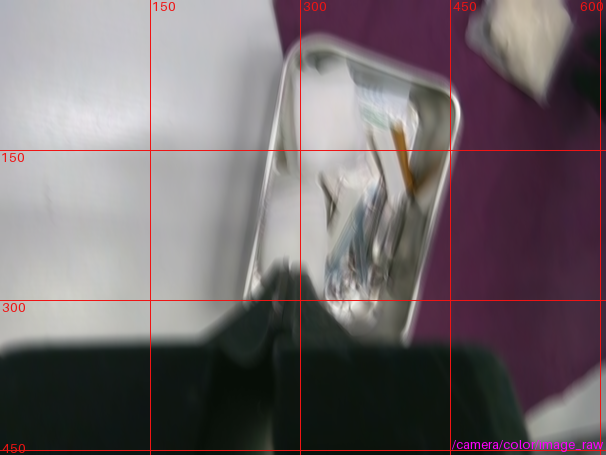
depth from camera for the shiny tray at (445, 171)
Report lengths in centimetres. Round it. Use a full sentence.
Measured from the camera, the shiny tray at (445, 171) is 31 cm away.
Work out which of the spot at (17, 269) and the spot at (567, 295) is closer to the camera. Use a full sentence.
In this photo, of the spot at (17, 269) and the spot at (567, 295), the one closer to the camera is the spot at (17, 269).
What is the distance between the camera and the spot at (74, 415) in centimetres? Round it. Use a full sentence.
The camera sees the spot at (74, 415) at a depth of 3 cm.
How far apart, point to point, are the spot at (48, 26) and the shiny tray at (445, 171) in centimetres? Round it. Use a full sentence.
The actual distance between the spot at (48, 26) and the shiny tray at (445, 171) is close to 30 cm.
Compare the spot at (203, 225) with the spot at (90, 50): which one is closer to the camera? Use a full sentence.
Of the spot at (203, 225) and the spot at (90, 50), the camera is closer to the spot at (90, 50).
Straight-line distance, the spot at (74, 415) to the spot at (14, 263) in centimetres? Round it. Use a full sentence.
The real-world distance between the spot at (74, 415) and the spot at (14, 263) is approximately 28 cm.
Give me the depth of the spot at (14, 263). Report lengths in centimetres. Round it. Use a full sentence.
The camera is separated from the spot at (14, 263) by 25 cm.
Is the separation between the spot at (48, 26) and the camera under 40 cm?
Yes.
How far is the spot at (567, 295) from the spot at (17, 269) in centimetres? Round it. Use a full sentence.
Going straight from the spot at (567, 295) to the spot at (17, 269) covers 60 cm.
